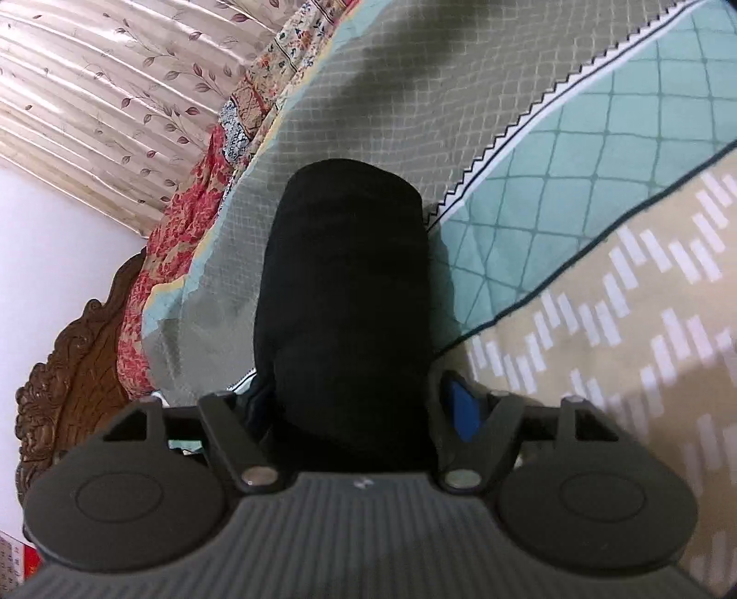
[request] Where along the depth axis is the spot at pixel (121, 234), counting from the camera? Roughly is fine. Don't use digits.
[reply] one hundred twenty-seven centimetres
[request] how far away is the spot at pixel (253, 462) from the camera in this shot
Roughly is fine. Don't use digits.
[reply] six centimetres
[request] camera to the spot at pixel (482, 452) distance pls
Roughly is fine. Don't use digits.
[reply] six centimetres
